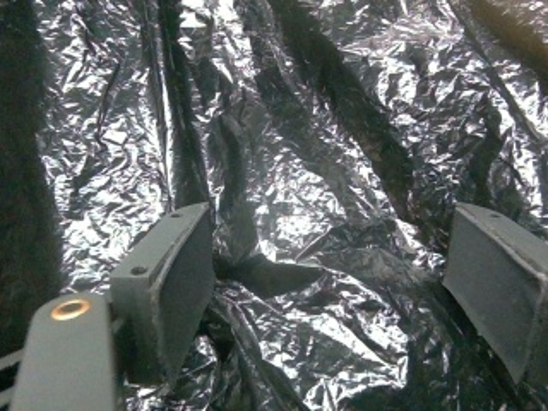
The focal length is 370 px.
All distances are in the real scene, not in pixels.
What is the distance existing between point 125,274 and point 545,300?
0.248 ft

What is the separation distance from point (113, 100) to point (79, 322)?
0.11 m

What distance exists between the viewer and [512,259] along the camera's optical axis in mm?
70

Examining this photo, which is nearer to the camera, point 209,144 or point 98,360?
point 98,360

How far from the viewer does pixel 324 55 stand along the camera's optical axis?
6.05 inches

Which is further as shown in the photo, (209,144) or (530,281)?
(209,144)

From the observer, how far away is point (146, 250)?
3.16 inches

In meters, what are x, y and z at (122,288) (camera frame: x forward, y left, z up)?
(0.070, 0.028, -0.015)

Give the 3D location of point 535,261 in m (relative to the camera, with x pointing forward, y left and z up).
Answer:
(0.066, -0.049, -0.010)

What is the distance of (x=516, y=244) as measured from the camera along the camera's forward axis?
7.3 centimetres

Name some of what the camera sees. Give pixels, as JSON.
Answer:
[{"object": "shiny creased bag", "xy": [317, 154]}]

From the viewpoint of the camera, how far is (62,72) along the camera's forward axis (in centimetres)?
15.7

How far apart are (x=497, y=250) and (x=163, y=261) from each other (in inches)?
2.75

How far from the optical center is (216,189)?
4.78 inches

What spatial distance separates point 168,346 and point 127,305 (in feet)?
0.04

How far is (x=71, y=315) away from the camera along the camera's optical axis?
0.07 meters

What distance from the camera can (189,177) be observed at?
12.5 centimetres
